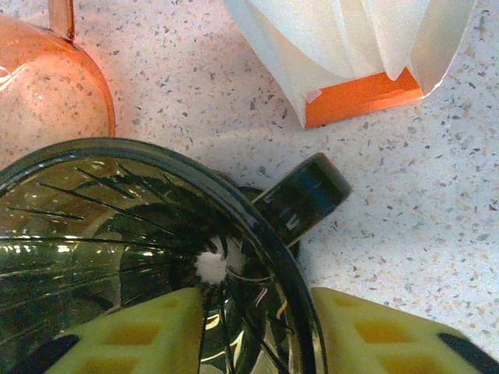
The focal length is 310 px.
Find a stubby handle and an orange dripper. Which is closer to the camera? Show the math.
Stubby handle: pixel (304, 195), depth ≈ 7.0 cm
Orange dripper: pixel (47, 86), depth ≈ 17.0 cm
Compare the depths: 7.0 < 17.0
Closer to the camera: stubby handle
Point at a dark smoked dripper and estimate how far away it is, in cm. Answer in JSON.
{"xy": [118, 234], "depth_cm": 12.4}
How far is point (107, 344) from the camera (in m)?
0.063
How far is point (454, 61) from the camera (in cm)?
12.8
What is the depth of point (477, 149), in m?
0.127
